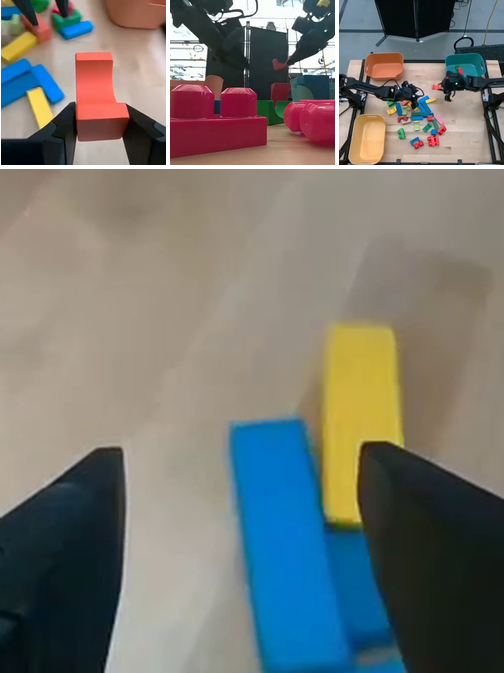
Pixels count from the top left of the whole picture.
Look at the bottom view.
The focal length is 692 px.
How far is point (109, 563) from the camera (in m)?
0.090
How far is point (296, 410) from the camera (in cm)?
24.0
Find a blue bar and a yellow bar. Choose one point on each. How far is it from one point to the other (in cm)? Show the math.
Blue bar: at (283, 541), depth ≈ 20.1 cm
Yellow bar: at (362, 414), depth ≈ 22.3 cm
Difference across the image ≈ 4.6 cm
Depth difference = 22.3 - 20.1 = 2.2 cm
Distance = sqrt(difference across the image^2 + depth difference^2) = sqrt(4.6^2 + 2.2^2) = 5.1 cm
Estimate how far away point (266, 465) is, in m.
0.214
